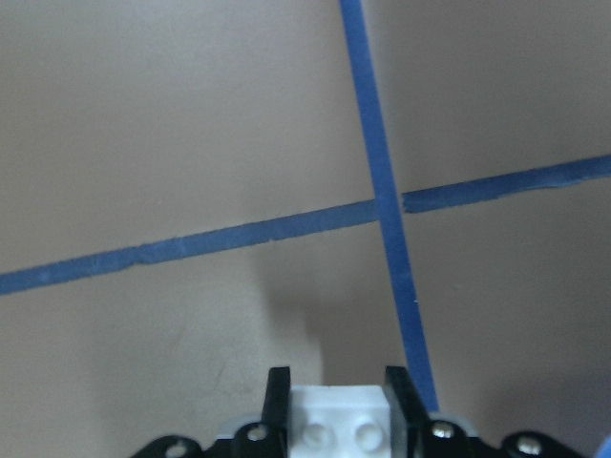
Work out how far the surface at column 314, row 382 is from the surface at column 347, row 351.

2.3cm.

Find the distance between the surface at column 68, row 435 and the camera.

22.8cm.

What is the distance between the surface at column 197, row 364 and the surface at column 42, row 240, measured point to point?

10.3cm.

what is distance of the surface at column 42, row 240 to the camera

22.9cm.

